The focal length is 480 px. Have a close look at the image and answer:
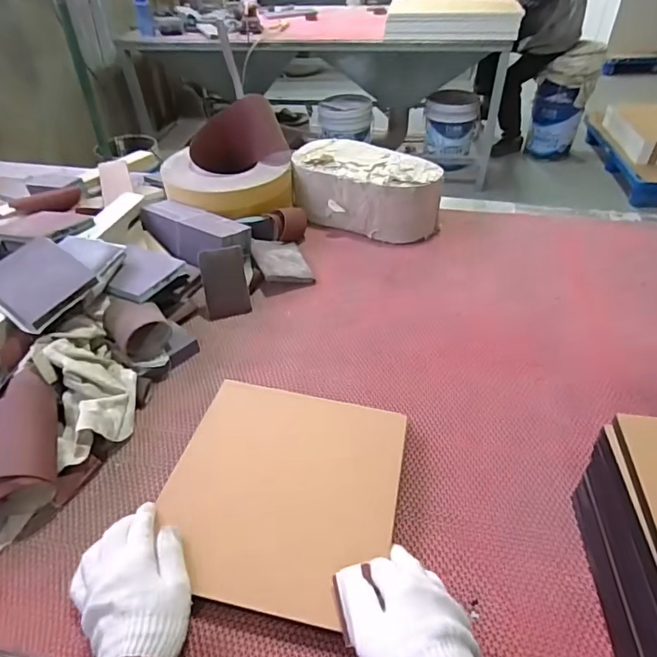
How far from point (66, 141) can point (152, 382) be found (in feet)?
6.113

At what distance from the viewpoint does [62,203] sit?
827 millimetres

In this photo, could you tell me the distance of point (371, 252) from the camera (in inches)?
33.87

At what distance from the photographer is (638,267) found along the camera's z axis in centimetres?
79.0

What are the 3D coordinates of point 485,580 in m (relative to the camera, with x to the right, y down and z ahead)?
(0.153, 0.246, 0.467)

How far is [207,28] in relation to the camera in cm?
214.0

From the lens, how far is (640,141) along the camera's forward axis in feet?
6.956

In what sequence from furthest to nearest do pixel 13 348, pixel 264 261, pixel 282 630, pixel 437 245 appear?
pixel 437 245, pixel 264 261, pixel 13 348, pixel 282 630

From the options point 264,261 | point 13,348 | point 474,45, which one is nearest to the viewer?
point 13,348

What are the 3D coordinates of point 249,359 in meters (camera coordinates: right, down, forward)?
(-0.114, 0.045, 0.694)

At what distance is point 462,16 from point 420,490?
2016 mm

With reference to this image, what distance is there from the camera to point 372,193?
0.839 metres

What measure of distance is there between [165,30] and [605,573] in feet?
8.190

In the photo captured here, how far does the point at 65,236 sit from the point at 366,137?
6.425ft

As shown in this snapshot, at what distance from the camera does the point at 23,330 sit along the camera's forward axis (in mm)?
589

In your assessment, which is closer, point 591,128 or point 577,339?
point 577,339

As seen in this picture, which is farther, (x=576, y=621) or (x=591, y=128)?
(x=591, y=128)

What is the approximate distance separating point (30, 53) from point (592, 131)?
2.519 m

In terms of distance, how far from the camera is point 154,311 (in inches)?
26.26

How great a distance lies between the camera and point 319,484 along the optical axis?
0.538m

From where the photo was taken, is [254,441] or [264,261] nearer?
[254,441]

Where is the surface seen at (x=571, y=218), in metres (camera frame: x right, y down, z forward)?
(0.471, -0.212, 0.928)

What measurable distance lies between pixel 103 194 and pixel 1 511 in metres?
0.604
